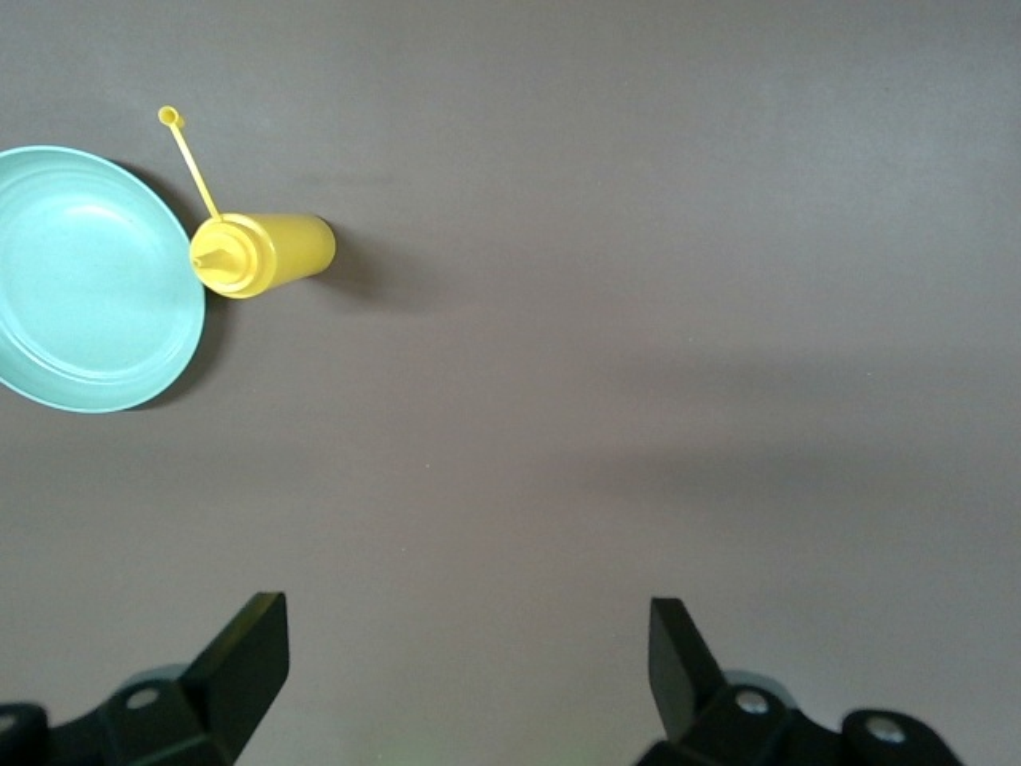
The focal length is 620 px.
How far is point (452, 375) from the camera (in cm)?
50.8
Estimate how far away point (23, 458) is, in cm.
52.2
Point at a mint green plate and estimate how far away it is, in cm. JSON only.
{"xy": [101, 291], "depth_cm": 48.2}
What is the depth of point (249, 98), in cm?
45.3
